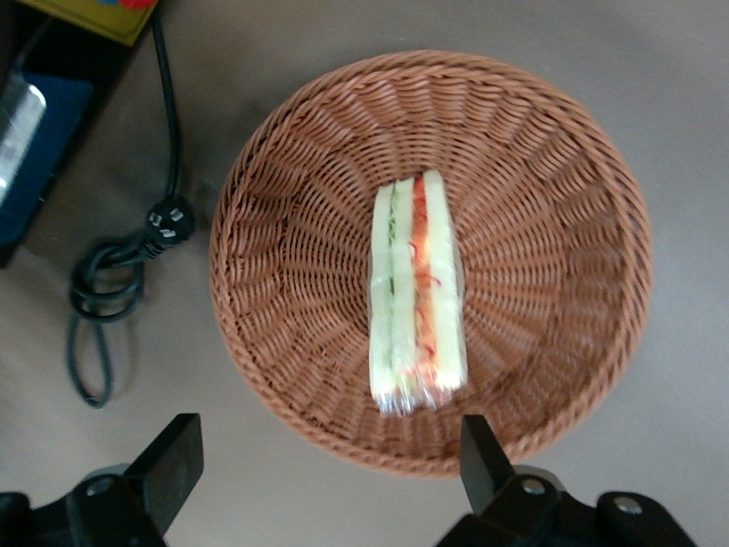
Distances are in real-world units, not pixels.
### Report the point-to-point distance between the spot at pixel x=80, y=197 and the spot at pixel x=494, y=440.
Estimated: 16 inches.

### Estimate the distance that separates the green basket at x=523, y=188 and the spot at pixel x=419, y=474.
I can't see the green basket here.

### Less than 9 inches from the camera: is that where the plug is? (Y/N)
N

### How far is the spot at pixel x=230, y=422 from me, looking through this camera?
About 16 inches from the camera.

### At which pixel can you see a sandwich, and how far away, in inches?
x=417, y=290, 10 inches

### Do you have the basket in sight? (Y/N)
Y

